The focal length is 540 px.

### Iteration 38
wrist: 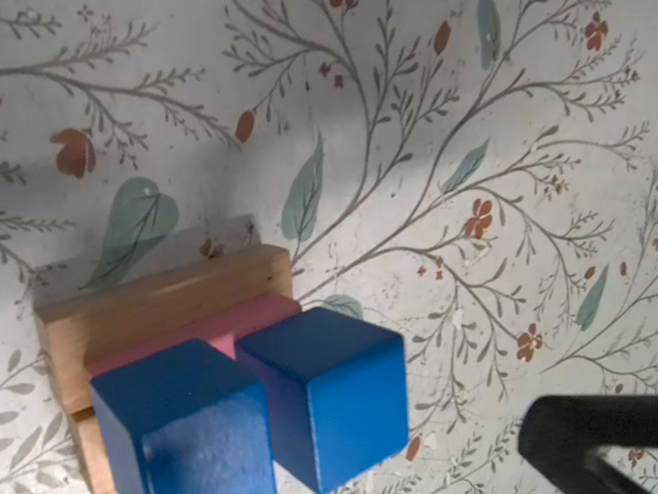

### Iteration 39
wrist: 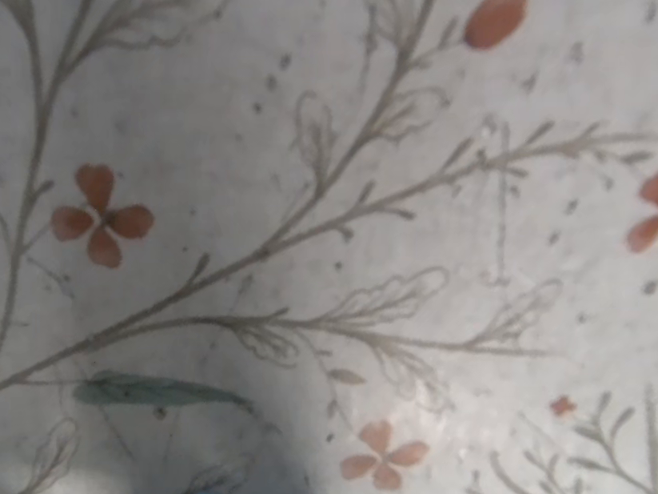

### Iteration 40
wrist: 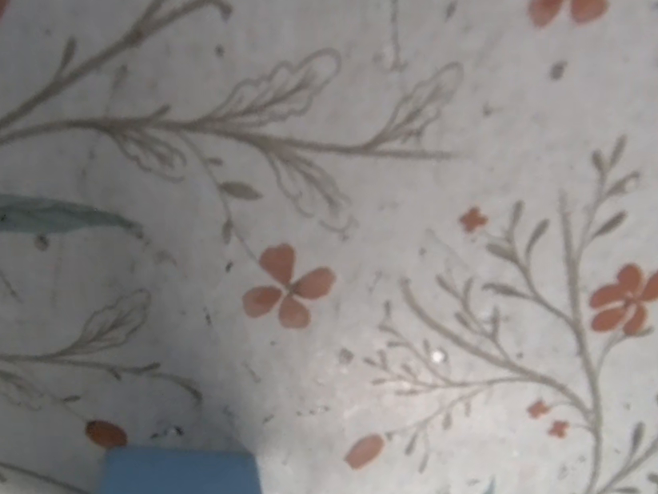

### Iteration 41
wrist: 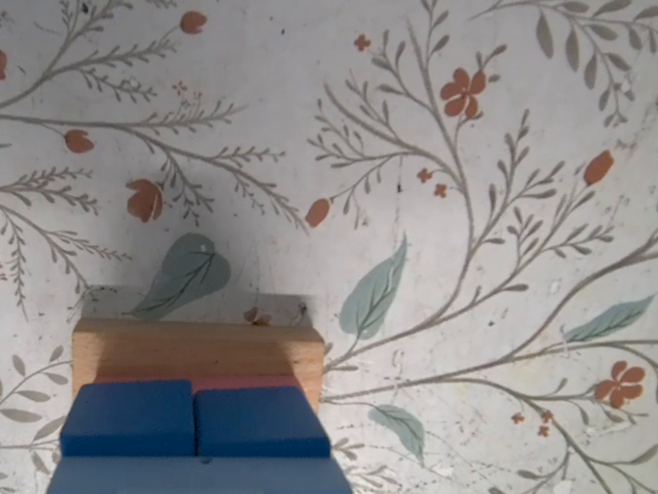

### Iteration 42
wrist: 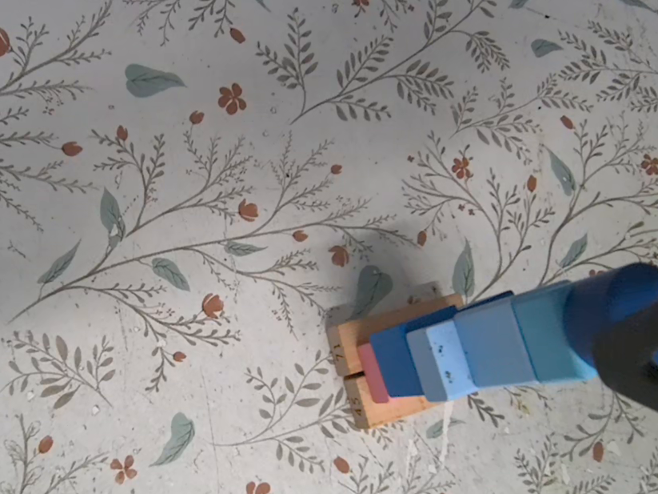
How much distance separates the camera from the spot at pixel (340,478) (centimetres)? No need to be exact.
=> 28 cm
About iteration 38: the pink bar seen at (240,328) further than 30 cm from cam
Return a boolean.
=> False
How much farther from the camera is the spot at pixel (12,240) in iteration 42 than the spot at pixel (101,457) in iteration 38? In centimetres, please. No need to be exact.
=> 11 cm
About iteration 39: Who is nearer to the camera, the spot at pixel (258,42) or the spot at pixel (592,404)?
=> The spot at pixel (258,42)
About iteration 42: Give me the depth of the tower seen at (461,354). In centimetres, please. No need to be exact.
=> 24 cm
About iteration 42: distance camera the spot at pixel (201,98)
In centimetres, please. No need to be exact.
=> 30 cm
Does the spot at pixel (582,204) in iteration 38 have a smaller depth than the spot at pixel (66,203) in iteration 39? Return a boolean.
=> False
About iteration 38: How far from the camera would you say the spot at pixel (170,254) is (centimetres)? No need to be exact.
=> 15 cm
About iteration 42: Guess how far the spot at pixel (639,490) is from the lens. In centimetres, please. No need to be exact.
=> 35 cm
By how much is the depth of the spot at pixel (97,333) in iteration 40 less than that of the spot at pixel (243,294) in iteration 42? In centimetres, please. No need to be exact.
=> 20 cm
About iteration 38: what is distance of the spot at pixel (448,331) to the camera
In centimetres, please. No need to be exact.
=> 25 cm
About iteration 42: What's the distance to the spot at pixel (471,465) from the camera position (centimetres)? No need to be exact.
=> 31 cm
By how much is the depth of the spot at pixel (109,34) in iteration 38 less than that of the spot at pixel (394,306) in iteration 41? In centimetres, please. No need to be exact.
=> 5 cm
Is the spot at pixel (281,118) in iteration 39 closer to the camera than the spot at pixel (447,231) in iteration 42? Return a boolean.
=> True
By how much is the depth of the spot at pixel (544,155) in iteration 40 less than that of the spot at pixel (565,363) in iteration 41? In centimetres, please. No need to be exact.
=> 11 cm
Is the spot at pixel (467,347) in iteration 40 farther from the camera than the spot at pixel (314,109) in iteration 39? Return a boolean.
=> True
